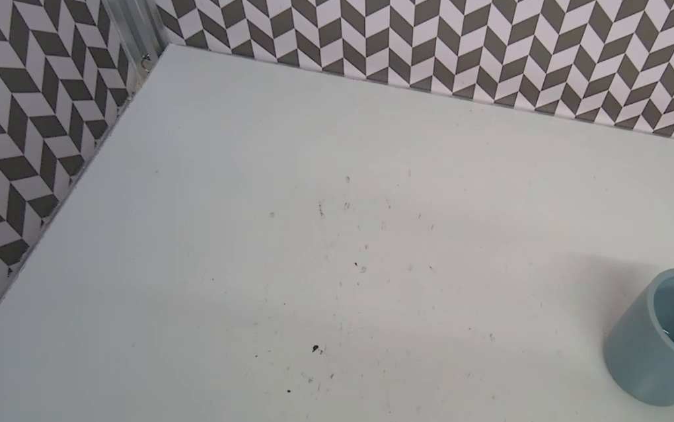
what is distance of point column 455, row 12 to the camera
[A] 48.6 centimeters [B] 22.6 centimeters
A
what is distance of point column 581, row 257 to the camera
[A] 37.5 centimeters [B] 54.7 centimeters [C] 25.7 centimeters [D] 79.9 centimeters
A
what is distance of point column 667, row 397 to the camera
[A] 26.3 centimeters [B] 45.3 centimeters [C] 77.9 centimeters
A
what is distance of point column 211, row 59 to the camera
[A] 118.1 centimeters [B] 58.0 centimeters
B
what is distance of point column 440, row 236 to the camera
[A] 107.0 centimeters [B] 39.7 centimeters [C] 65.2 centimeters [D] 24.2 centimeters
B
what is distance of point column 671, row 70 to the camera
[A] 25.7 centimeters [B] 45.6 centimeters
B
